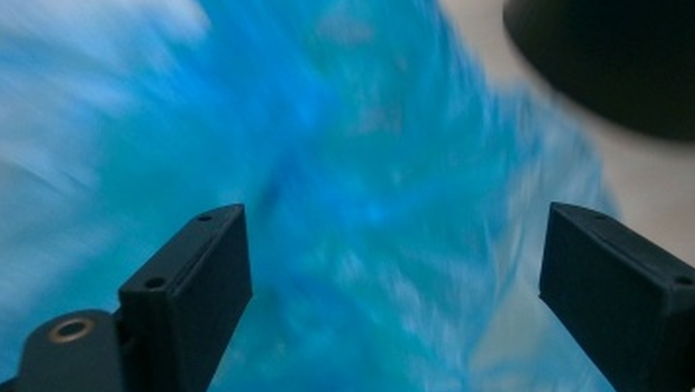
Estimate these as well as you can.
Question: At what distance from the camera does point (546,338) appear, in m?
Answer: 0.191 m

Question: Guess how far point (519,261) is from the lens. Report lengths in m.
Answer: 0.211 m

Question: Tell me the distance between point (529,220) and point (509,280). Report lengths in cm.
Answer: 4.1 cm

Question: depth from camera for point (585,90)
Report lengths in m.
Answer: 0.260 m

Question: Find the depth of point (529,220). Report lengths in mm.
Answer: 227 mm

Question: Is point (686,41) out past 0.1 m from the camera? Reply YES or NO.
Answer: YES

